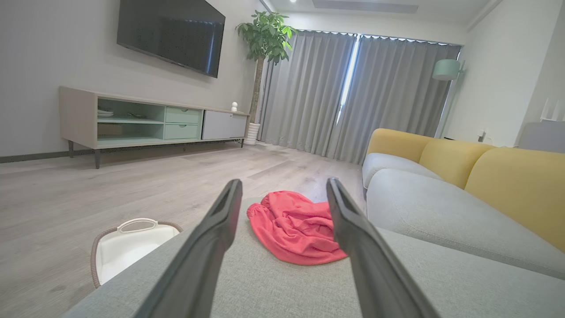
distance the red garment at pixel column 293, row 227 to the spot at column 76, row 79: 196.4 centimetres
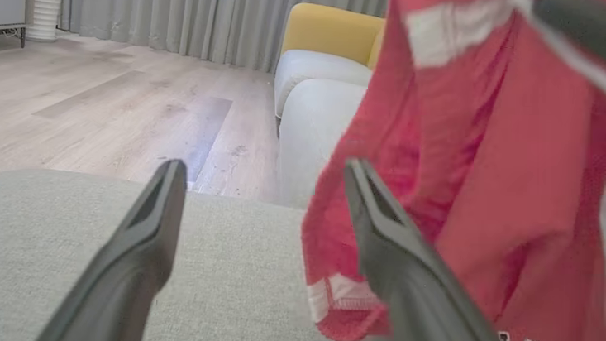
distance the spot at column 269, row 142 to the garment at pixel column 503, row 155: 169.3 centimetres
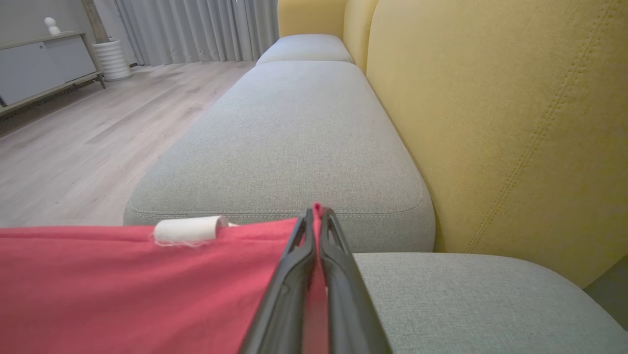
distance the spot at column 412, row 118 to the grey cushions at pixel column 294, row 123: 27.3 centimetres
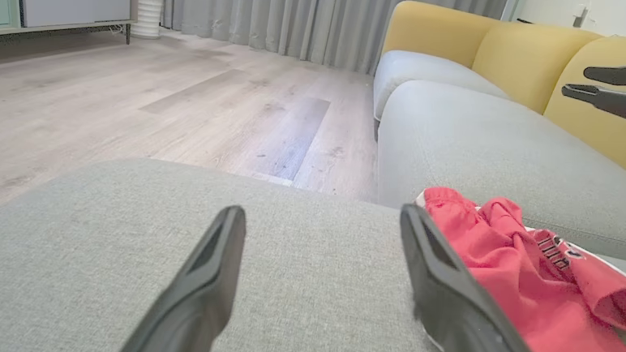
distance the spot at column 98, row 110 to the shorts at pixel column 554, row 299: 163.7 centimetres
